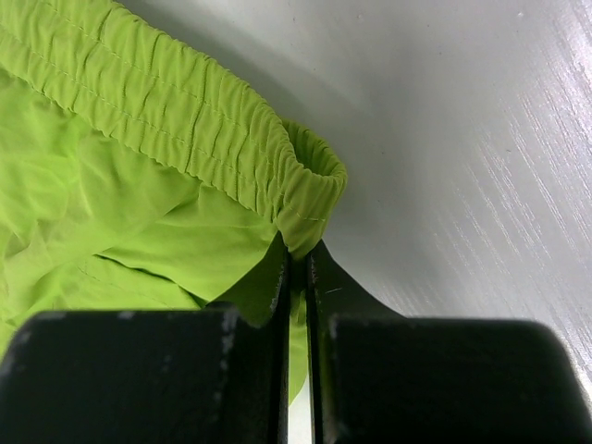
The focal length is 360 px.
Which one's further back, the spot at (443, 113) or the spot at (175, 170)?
spot at (175, 170)
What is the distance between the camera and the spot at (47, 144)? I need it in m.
0.228
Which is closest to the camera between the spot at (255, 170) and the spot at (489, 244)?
spot at (489, 244)
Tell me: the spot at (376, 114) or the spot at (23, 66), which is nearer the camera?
spot at (376, 114)
